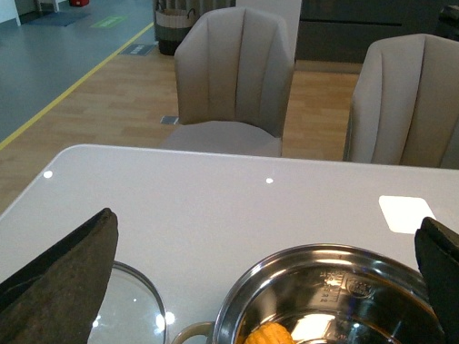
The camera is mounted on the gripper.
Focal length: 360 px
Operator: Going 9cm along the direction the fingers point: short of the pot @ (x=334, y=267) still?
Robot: Yes.
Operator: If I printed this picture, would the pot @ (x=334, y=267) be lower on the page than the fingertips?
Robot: Yes.
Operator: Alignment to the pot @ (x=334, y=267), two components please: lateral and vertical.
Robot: 9.5cm right, then 22.0cm down.
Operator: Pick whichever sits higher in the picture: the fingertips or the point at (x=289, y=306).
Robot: The fingertips.
